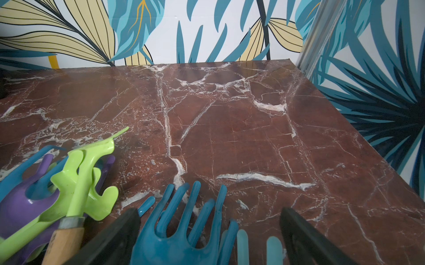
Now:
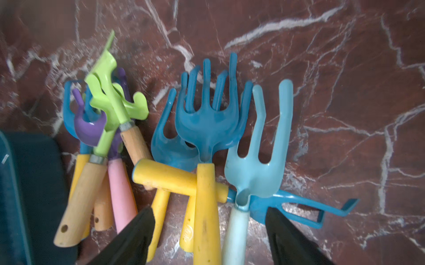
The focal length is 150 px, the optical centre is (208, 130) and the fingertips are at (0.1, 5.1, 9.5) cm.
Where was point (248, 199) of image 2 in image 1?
out of view
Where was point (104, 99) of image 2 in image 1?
[71, 179]
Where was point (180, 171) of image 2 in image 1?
out of view
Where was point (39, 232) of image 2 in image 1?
out of view
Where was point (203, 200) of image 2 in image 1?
out of view
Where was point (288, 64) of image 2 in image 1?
[273, 217]
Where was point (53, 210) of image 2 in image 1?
out of view
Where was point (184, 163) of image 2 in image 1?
out of view
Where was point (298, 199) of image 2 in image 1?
out of view
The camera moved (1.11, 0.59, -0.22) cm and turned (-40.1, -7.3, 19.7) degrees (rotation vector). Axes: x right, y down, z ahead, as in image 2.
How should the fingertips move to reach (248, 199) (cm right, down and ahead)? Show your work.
Same point in image 1: out of view, so can't triangulate
Depth by eye ~ 14.5 cm
Right of the camera ~ 3.9 cm
Down from the camera ~ 6.3 cm
From the fingertips = (right, down, depth) - fingertips = (3.9, 6.3, 14.5) - (0.1, 5.1, 9.5) = (3.8, 1.2, 5.0) cm
Is that point where the fingertips would close? no
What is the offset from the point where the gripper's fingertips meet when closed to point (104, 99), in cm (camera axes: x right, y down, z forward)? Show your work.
Same point in image 1: (71, 179)
Lens distortion: small
Without the rotation = (71, 179) rotated by (40.1, 7.3, -19.7) degrees = (113, 108)
Shift in x = 113 - 104 = 9 px, too small to triangulate
Depth by eye ~ 20.1 cm
Right of the camera ~ -14.0 cm
Down from the camera ~ -3.8 cm
From the fingertips = (right, down, depth) - fingertips = (-14.0, -3.8, 20.1) - (0.1, 5.1, 9.5) = (-14.1, -8.9, 10.6) cm
Is that point where the fingertips would close? no
